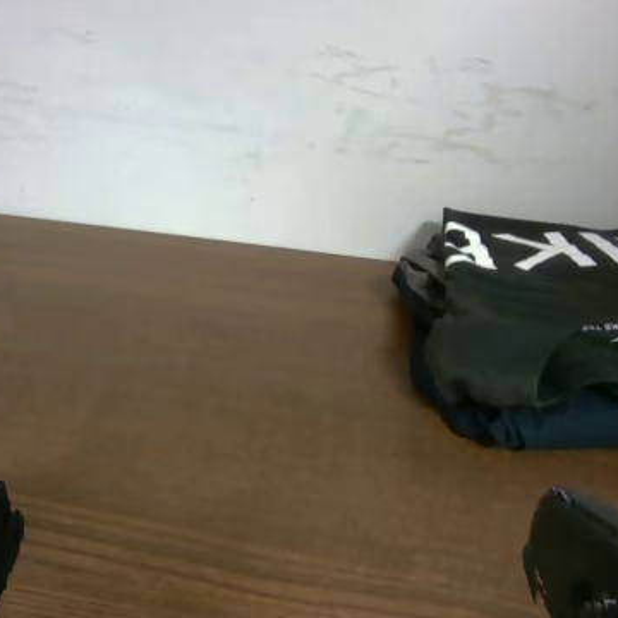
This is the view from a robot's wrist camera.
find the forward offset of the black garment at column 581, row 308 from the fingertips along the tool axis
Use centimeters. 28.8 centimeters
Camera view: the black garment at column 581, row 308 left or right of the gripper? Right
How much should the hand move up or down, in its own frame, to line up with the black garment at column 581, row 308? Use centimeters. 9.3 centimeters down
